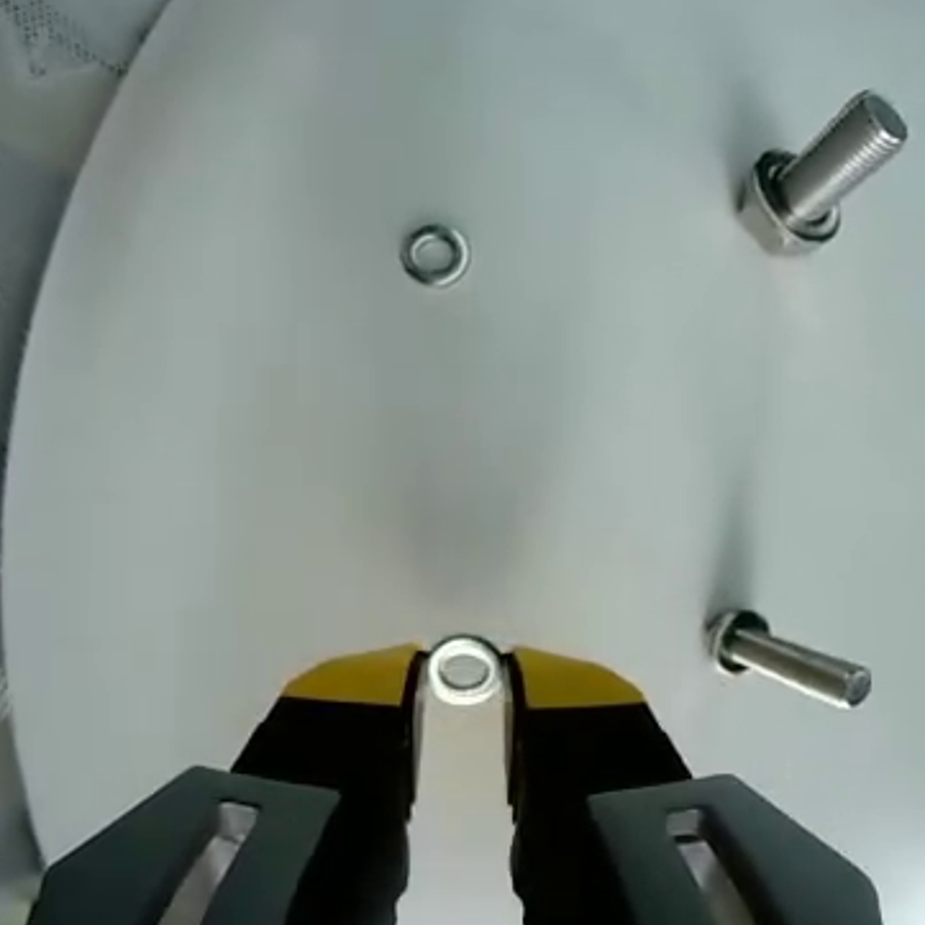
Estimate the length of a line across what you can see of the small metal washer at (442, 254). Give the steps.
True size ≈ 1.8 cm
Endpoints: (403, 254), (467, 254)
Size in the image = 467 - 403 = 64 px
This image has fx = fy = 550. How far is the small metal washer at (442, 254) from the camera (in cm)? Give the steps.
Distance = focal length × true size / size in the image = 550 × 1.8 / 64 = 15.5 cm
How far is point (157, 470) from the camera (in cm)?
14.4
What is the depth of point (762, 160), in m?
0.139
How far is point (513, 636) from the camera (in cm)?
13.5
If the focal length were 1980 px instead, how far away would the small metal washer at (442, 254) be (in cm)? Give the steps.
Distance = focal length × true size / size in the image = 1980 × 1.8 / 64 = 55.7 cm
